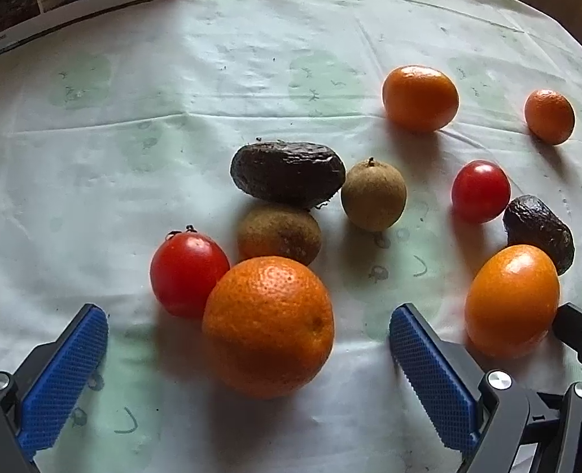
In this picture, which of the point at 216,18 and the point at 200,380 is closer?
the point at 200,380

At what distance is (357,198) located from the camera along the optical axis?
12.6 centimetres

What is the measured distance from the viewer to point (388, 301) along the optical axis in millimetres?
125

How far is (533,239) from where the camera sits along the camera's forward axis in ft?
0.391

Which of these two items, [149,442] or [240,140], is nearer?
[149,442]

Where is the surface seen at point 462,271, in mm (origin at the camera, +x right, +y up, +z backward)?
(73, -16, -135)

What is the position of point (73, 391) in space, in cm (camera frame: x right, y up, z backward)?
(-6.0, -4.6, -7.8)

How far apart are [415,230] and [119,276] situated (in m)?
0.120

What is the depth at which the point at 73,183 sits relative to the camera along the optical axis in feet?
0.442

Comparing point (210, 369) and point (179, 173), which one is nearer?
point (210, 369)

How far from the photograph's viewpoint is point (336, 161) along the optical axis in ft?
0.389

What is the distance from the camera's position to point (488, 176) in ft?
0.428

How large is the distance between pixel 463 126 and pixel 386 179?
0.321 ft

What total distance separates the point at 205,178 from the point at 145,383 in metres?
0.086

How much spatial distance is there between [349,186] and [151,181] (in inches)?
3.25

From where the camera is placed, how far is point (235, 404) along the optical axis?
0.101 m

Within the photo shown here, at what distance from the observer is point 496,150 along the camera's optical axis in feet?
0.577

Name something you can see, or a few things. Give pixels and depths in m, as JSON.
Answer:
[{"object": "large orange", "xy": [268, 326], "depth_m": 0.081}, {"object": "kiwi", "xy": [279, 233], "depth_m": 0.110}, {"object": "round brown fruit", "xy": [372, 195], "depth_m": 0.125}, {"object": "tomato", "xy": [189, 274], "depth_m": 0.099}, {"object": "dark avocado", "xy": [287, 175], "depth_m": 0.115}]
